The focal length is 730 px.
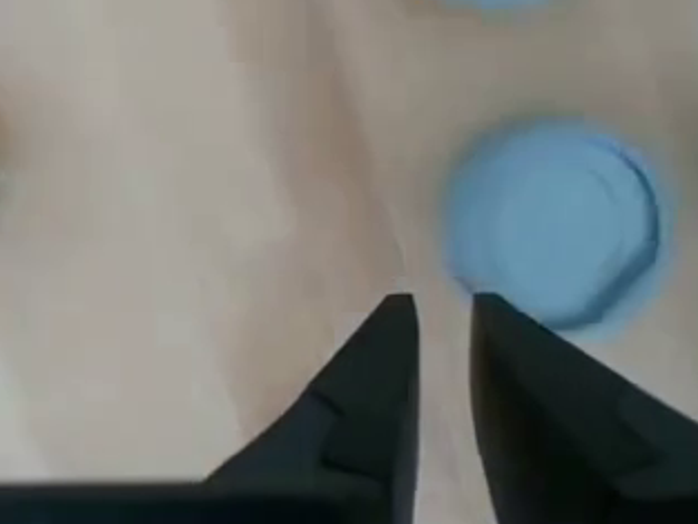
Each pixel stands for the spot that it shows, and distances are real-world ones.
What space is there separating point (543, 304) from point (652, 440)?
0.155 m

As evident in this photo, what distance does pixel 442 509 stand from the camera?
1.053ft

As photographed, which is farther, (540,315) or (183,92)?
(183,92)

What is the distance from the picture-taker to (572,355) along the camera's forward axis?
0.274 feet

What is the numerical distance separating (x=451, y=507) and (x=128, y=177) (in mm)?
195

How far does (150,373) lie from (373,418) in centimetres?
26.0

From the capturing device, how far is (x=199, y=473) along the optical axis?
32.5 cm

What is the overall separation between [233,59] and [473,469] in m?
0.176

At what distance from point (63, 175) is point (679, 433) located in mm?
271

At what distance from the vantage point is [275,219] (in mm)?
288

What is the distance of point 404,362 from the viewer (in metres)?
0.082

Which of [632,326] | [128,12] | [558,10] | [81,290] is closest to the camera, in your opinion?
[558,10]

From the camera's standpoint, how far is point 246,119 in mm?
277

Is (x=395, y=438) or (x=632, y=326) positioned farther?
(x=632, y=326)

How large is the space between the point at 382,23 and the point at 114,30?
0.112 metres

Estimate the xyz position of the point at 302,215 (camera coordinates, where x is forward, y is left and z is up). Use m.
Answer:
(0.287, 0.018, 0.019)

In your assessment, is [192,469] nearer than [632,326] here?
No

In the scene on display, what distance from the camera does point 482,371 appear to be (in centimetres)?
9.4

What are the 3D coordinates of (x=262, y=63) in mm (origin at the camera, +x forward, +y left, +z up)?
(270, 33, 75)

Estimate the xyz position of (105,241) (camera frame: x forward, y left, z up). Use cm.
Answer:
(29.6, 9.8, 0.9)

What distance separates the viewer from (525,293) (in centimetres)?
21.5

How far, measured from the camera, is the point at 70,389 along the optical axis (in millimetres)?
317

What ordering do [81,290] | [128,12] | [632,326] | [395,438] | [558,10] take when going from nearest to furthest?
[395,438], [558,10], [632,326], [128,12], [81,290]
